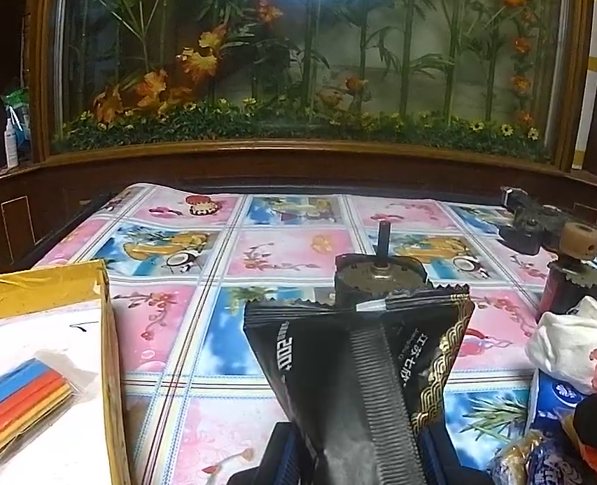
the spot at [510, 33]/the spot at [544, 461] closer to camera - The spot at [544, 461].
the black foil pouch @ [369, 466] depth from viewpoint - 3.1 inches.
